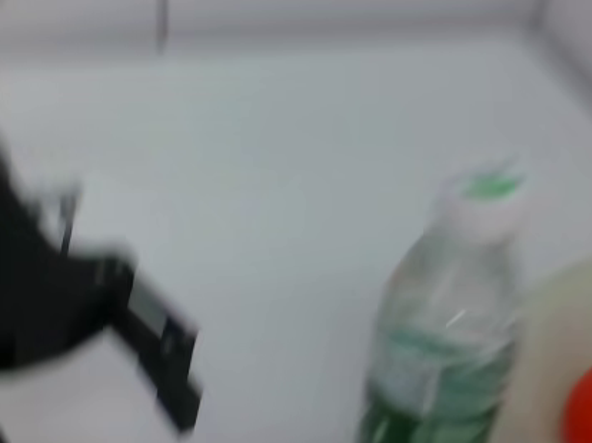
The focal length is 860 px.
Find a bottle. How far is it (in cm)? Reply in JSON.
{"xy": [445, 340], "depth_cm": 34.0}
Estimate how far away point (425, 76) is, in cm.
75.2
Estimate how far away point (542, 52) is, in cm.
79.8
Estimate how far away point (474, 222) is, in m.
0.310
